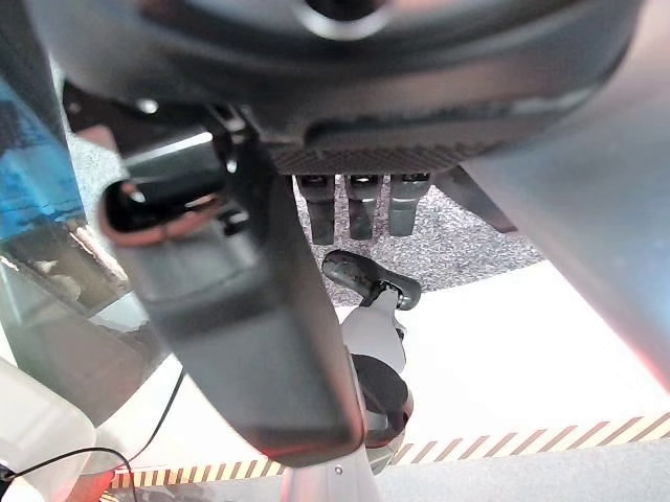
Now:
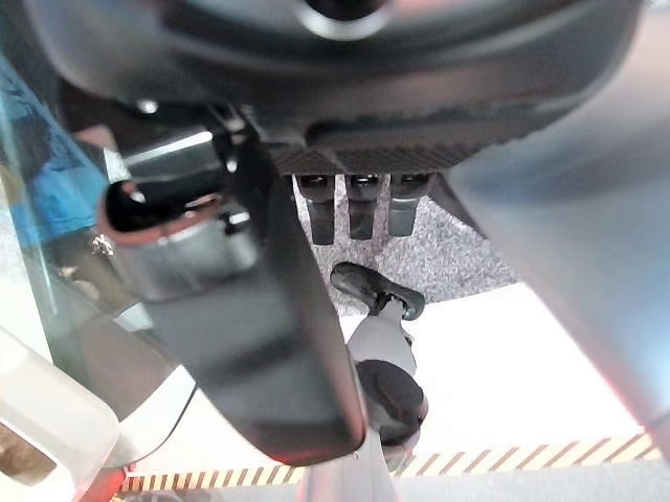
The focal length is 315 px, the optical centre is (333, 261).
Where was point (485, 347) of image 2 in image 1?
[482, 335]
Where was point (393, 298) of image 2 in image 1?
[388, 287]
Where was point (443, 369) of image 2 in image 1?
[439, 358]
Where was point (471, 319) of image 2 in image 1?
[469, 306]
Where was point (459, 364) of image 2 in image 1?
[456, 352]
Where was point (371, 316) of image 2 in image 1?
[362, 307]
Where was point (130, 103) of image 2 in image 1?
on the gripper
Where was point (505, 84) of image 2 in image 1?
on the gripper
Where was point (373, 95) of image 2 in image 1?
on the gripper
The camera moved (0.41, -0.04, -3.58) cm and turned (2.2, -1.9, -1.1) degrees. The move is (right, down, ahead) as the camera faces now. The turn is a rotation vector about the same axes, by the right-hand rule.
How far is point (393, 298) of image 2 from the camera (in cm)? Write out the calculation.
Match in image 1: (388, 287)
Lens distortion: small
Without the rotation = (388, 287) rotated by (-2.2, 1.9, 1.1) degrees = (398, 301)
Shift in x = 398 - 393 = 5 px, too small to triangulate
Estimated depth ≈ 63.1 cm
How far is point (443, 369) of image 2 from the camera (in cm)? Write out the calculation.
Match in image 1: (439, 358)
Lens distortion: small
Without the rotation = (439, 358) rotated by (-2.2, 1.9, 1.1) degrees = (450, 375)
Shift in x = 450 - 443 = 7 px, too small to triangulate
Estimated depth ≈ 73.0 cm
